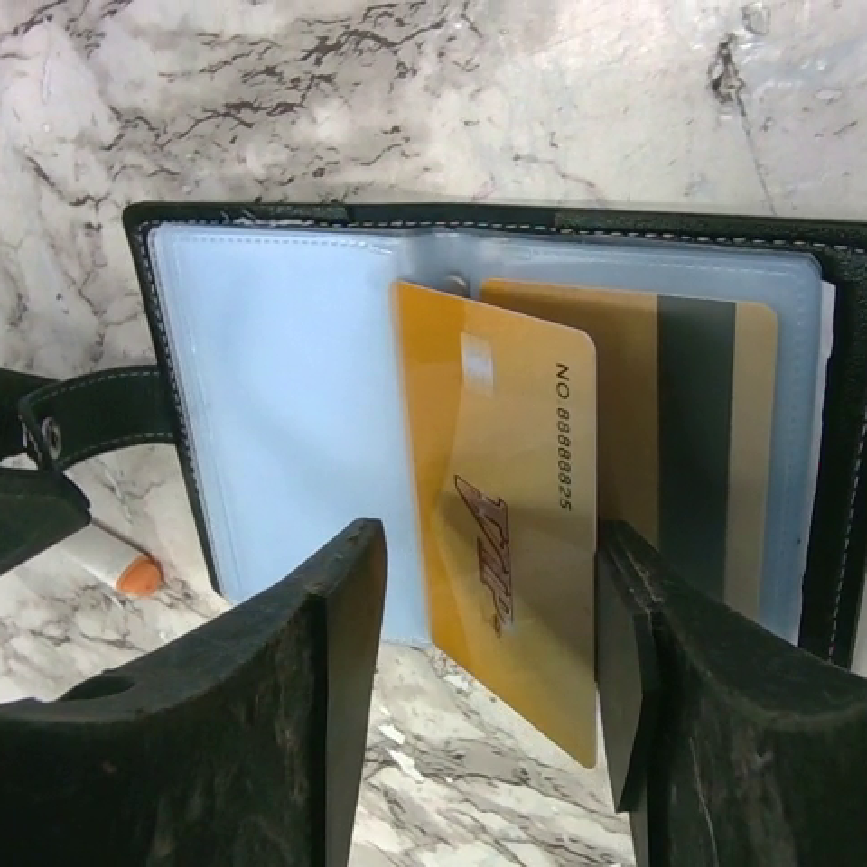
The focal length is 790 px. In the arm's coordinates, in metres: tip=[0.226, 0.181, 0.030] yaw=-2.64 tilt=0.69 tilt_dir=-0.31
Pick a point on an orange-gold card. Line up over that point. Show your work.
Orange-gold card: pixel (499, 369)
Where the gripper would land: (488, 535)
Error right in the image ≈ 0.004 m
Error up in the image ≈ 0.034 m
Image right, in the arm's axes = (cos(yaw), sin(yaw)) = (cos(-2.64), sin(-2.64)) = (-0.877, -0.481)
Image up, in the arm's axes = (-sin(yaw), cos(yaw)) = (0.481, -0.877)
Move = error right * image right + error up * image up = 0.004 * (-0.877, -0.481) + 0.034 * (0.481, -0.877) = (0.013, -0.032) m
Target = tip + move = (0.226, 0.181) + (0.013, -0.032) = (0.239, 0.149) m
Length of the move = sqrt(0.013^2 + (-0.032)^2) = 0.035 m
Lined up before the move (within 0.02 m)? 0.035 >= 0.02, so no
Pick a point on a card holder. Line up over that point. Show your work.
Card holder: pixel (266, 275)
Where the gripper would land: (488, 535)
Error right in the image ≈ -0.053 m
Error up in the image ≈ 0.044 m
Image right, in the arm's axes = (cos(yaw), sin(yaw)) = (cos(-2.64), sin(-2.64)) = (-0.877, -0.481)
Image up, in the arm's axes = (-sin(yaw), cos(yaw)) = (0.481, -0.877)
Move = error right * image right + error up * image up = -0.053 * (-0.877, -0.481) + 0.044 * (0.481, -0.877) = (0.068, -0.013) m
Target = tip + move = (0.226, 0.181) + (0.068, -0.013) = (0.294, 0.168) m
Length of the move = sqrt(0.068^2 + (-0.013)^2) = 0.069 m
Lined up before the move (within 0.02 m)? 0.069 >= 0.02, so no
